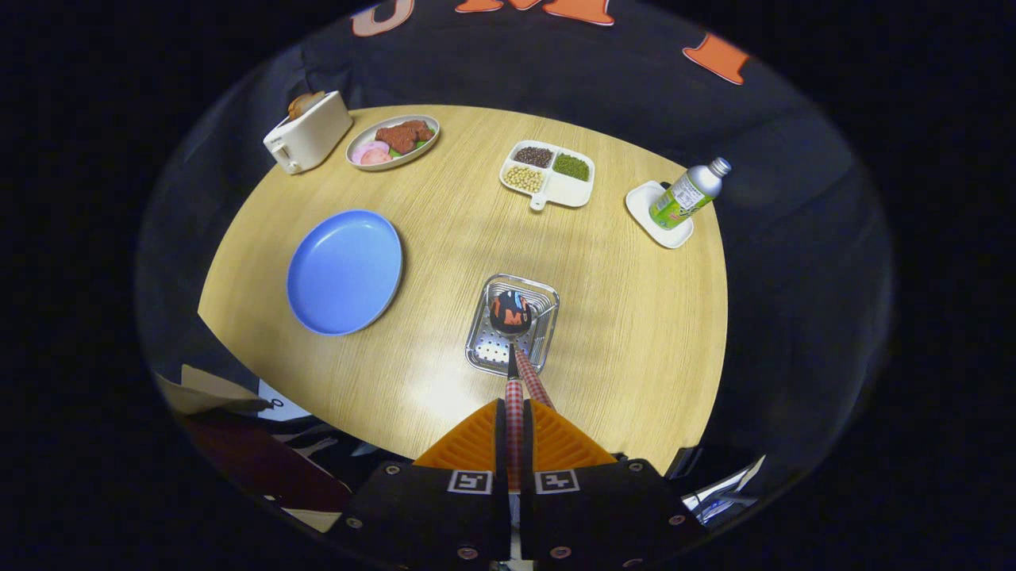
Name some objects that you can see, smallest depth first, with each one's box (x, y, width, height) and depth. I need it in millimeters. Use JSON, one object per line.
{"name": "green bottle", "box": [649, 158, 83, 72], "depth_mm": 257}
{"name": "blue plate", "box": [287, 210, 115, 125], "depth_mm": 322}
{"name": "brown meat", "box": [375, 126, 42, 28], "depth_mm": 376}
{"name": "white divided tray", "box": [499, 140, 96, 71], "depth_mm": 380}
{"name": "white divided tray", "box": [625, 181, 69, 68], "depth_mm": 398}

